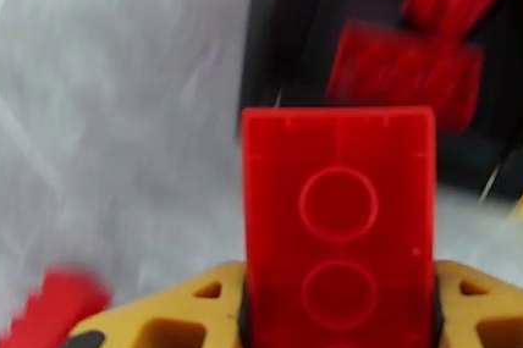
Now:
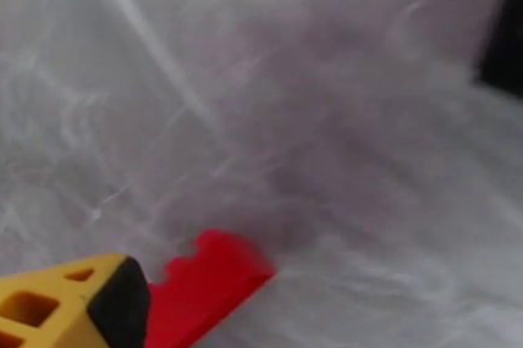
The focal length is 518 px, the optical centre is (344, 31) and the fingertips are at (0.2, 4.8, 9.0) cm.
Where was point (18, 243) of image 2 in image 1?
out of view
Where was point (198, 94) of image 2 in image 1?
[42, 156]
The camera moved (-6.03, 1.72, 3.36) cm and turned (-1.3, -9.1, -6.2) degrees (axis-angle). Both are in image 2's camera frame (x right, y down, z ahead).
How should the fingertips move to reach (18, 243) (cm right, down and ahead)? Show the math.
In image 1: out of view, so can't triangulate
Depth by eye ≈ 18.3 cm
Right of the camera ≈ -14.9 cm
Down from the camera ≈ 9.7 cm
From the fingertips = (right, down, depth) - fingertips = (-14.9, 9.7, 18.3) - (0.2, 4.8, 9.0) = (-15.1, 4.9, 9.3) cm
Between the fingers? no
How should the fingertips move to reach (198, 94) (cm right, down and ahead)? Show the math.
In image 1: (42, 156)
Lens distortion: too large to triangulate
Depth by eye ≈ 21.0 cm
Right of the camera ≈ -6.1 cm
Down from the camera ≈ 2.7 cm
From the fingertips = (right, down, depth) - fingertips = (-6.1, 2.7, 21.0) - (0.2, 4.8, 9.0) = (-6.3, -2.1, 12.0) cm
Between the fingers? no
